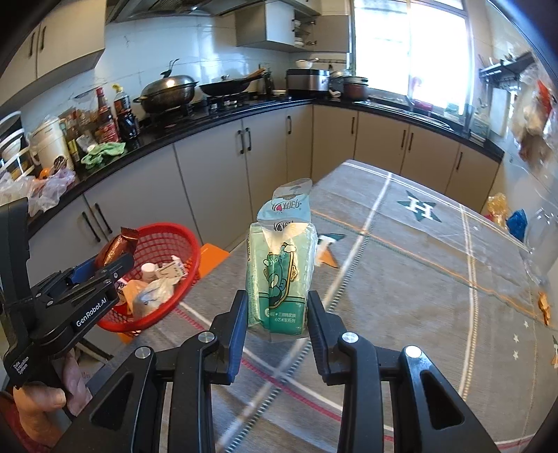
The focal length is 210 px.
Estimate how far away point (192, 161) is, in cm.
80.6
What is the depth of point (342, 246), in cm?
29.2
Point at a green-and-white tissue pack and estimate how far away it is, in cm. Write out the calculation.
Pixel: (281, 244)
Endpoints: (247, 258), (314, 259)
Apparent size = √((314 − 247)² + (259 − 258)²) = 67 px
Actual size ≈ 4.0 cm
Depth = focal length × actual size ÷ apparent size = 210 × 4.0 ÷ 67 = 12.5 cm
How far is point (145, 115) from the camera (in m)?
0.866
